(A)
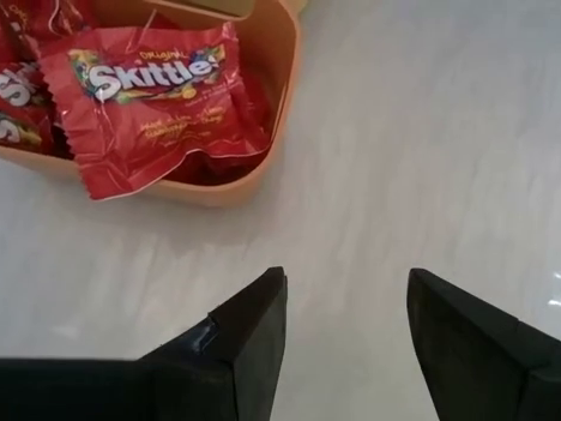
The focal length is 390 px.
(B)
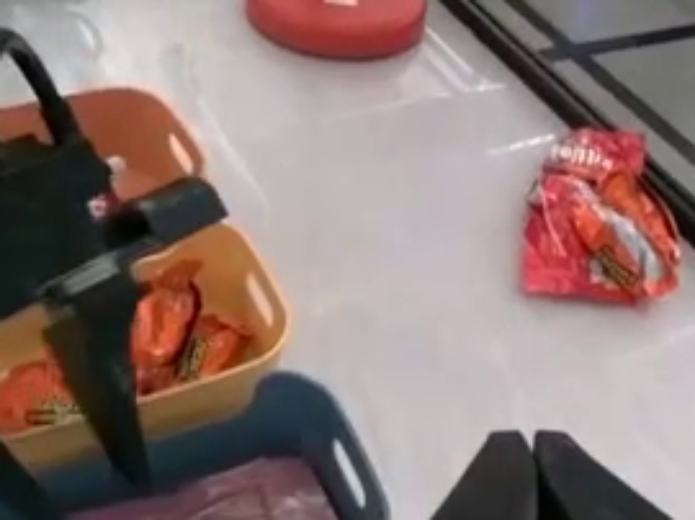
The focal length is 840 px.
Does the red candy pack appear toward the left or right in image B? right
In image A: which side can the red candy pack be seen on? left
